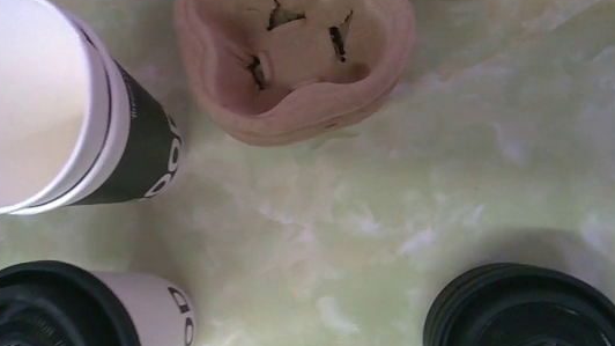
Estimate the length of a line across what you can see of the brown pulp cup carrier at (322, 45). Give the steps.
True span ≈ 10.8 cm
Edge pixels: (180, 45), (412, 45)
Span in the image = 412 − 180 = 232 px
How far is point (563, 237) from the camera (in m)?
0.242
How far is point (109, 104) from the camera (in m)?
0.178
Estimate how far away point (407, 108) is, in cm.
26.1
